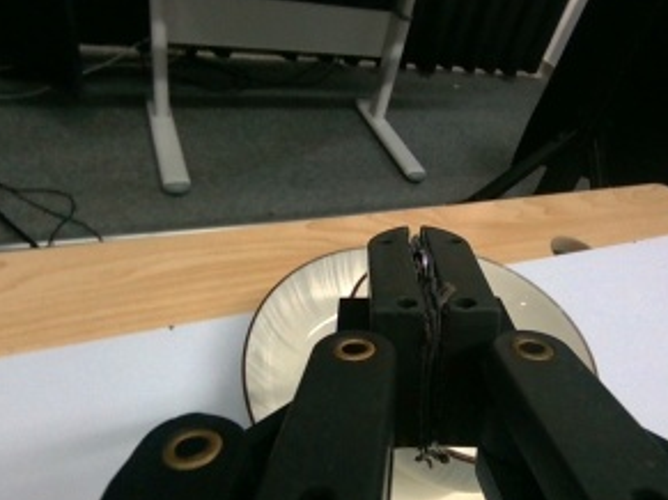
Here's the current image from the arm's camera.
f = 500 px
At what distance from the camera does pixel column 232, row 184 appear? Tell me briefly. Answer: The camera is 141 cm from pixel column 232, row 184.
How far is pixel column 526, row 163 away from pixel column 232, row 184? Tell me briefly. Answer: About 86 cm.
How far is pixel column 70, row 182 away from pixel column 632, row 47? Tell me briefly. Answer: The distance is about 144 cm.
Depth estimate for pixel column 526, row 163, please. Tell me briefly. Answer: It's roughly 147 cm from the lens.
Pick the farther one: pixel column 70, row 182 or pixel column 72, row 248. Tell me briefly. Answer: That's pixel column 70, row 182.
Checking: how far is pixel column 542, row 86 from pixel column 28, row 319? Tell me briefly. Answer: About 275 cm, straight-line.
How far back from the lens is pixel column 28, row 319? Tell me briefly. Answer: About 29 cm from the camera.
